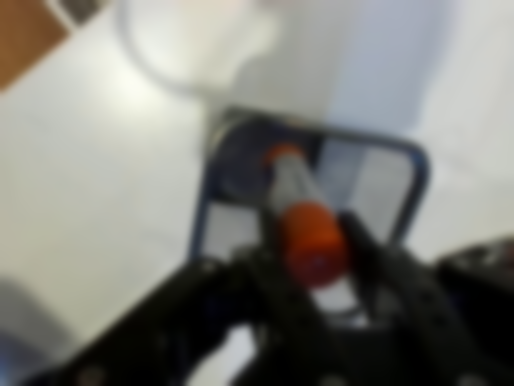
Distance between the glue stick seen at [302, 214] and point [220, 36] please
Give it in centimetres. about 14.0 centimeters
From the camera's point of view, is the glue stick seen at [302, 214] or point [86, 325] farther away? point [86, 325]
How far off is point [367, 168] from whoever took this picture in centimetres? about 28.4 centimeters
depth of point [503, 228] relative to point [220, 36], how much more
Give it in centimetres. about 8.9 centimeters
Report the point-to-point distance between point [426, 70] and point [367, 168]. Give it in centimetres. about 7.5 centimeters
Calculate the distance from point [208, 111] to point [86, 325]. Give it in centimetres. about 20.2 centimeters
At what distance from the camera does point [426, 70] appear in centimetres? about 27.1 centimeters
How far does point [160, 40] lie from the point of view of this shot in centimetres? about 23.7 centimeters
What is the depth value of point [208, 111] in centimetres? about 26.0 centimeters
